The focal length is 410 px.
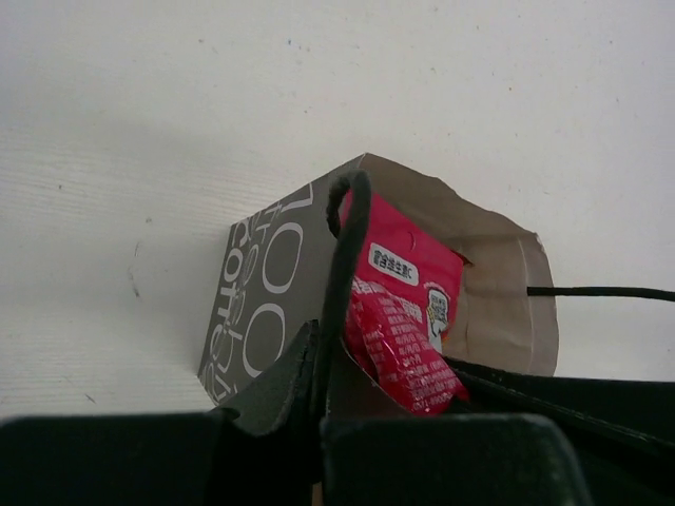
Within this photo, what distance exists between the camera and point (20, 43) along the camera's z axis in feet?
0.923

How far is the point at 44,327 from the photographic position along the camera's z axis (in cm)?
28.3

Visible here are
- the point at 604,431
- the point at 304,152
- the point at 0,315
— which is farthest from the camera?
the point at 304,152

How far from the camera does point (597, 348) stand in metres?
0.534

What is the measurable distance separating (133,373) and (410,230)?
0.848 feet

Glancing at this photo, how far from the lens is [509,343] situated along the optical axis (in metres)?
0.205

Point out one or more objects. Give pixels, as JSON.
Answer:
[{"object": "dark cord handle", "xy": [348, 237]}]

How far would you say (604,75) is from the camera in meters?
0.560

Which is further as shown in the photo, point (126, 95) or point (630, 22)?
point (630, 22)

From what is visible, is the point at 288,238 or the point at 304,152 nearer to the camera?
the point at 288,238

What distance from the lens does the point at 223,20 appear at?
34.0 cm

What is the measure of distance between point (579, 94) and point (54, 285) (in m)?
0.617

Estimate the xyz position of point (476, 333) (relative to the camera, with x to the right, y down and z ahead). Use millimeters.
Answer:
(69, 41, 216)

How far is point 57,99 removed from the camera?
11.39 inches

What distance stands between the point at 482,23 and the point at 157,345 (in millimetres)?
475

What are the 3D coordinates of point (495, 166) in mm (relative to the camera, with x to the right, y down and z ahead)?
(172, -103, 466)

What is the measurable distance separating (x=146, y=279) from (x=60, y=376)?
0.087 m

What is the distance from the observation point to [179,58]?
0.325 meters
